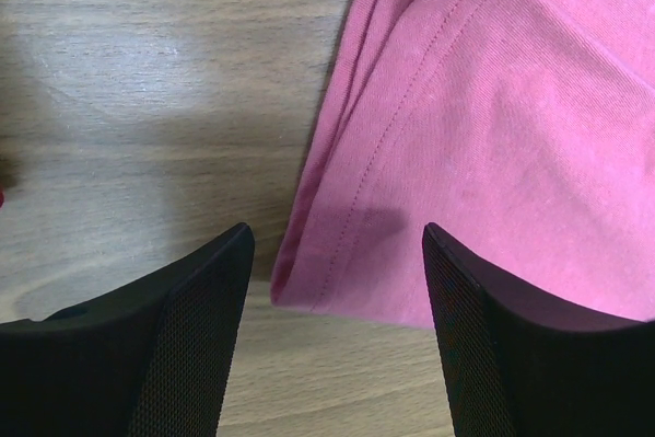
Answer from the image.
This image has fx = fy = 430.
How distant is the pink cloth at pixel [511, 105] from the gripper fingertips? A rough figure will do.
3 inches

